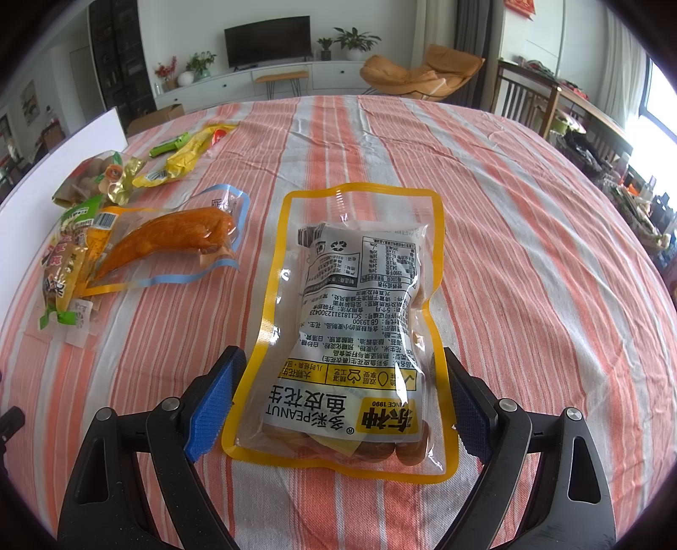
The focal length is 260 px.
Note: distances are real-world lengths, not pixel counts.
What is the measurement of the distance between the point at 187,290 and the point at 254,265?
45 mm

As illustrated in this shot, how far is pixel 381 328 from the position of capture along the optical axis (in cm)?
9.2

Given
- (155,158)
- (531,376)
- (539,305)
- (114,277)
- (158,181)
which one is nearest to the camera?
(531,376)

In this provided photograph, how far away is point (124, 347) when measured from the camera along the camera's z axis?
0.381ft

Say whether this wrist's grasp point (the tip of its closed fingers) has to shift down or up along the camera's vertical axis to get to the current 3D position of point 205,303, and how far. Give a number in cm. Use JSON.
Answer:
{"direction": "up", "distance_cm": 2.4}

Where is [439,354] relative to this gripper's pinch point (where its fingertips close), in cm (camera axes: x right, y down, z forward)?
(4.4, -0.5, -2.6)

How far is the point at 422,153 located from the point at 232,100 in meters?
2.70

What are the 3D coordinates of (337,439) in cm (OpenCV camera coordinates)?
(0.1, 5.1, 7.3)

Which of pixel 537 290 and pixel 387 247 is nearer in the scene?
pixel 387 247

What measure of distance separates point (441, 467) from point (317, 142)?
29.4 cm

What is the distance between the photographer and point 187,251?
0.518 ft

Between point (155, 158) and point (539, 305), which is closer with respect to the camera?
point (539, 305)

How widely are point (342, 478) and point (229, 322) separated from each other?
9.4cm

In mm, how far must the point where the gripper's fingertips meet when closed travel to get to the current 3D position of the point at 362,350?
44

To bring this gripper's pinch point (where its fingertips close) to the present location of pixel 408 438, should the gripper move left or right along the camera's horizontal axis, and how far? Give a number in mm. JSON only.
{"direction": "right", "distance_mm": 23}

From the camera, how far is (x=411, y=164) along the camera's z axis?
0.23 meters

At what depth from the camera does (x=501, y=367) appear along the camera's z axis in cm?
10.8

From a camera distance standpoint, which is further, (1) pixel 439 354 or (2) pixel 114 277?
(2) pixel 114 277

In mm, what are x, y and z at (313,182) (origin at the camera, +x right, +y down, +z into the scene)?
(-18, -80, 205)

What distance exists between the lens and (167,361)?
11.3cm

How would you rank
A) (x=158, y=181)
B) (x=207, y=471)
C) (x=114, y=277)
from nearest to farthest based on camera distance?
(x=207, y=471)
(x=114, y=277)
(x=158, y=181)

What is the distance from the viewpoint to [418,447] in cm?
7.5

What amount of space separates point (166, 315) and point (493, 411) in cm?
16.4

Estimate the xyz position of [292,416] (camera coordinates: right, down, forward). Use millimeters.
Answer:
(-14, 45, 77)

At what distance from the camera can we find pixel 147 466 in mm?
77

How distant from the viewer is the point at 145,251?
148mm
